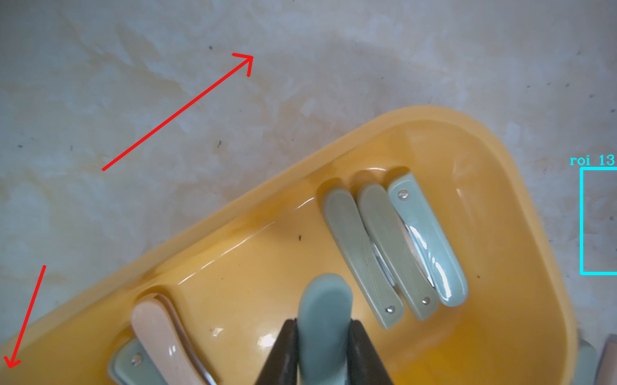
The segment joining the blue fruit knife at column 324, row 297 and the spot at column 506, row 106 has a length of 18.7 centimetres.
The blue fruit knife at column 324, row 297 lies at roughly 8.0 centimetres from the camera.
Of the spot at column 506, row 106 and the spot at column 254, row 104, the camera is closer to the spot at column 254, row 104.
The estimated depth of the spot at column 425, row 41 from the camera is 14.8 centimetres.
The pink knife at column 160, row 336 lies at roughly 12.8 centimetres from the camera.
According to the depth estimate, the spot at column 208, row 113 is 13.5 centimetres from the camera.
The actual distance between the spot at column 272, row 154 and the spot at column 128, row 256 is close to 10.9 centimetres.
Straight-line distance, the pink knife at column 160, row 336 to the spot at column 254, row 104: 14.4 centimetres.
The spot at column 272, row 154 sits 14.1 centimetres from the camera.
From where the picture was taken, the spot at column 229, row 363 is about 14.2 centimetres away.
